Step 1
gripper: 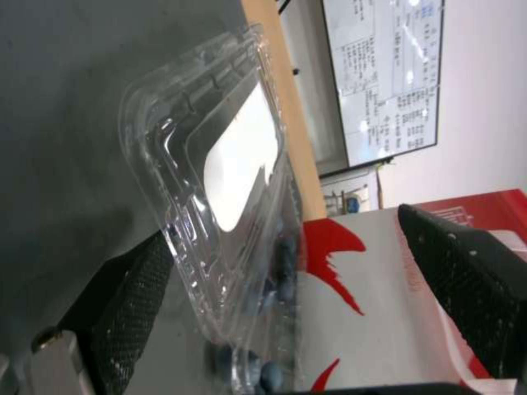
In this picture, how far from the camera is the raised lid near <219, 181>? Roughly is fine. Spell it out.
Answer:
eight inches
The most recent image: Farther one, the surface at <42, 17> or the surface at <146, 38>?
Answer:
the surface at <146, 38>
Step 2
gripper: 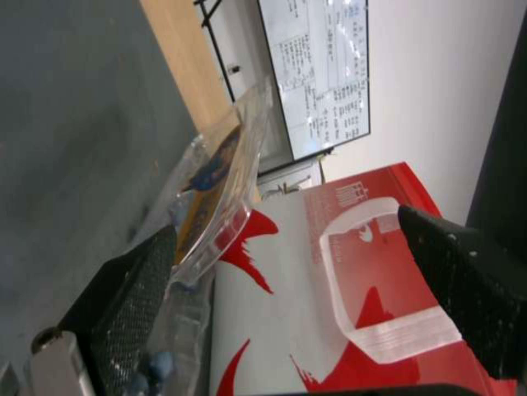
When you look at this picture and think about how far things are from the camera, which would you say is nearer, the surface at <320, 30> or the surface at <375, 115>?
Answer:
the surface at <320, 30>
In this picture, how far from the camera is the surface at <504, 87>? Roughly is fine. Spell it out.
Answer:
one hundred seven inches
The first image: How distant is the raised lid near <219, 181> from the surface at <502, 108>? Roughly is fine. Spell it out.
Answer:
one hundred twenty-six inches
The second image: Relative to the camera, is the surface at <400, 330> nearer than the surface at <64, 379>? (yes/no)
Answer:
no
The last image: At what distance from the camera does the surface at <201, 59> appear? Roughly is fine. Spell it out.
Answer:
twenty inches
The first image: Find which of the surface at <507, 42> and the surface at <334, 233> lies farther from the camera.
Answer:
the surface at <507, 42>
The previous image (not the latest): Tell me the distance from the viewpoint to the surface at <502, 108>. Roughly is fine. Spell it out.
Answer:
ninety-six inches
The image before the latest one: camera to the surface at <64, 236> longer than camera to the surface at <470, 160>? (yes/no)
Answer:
no
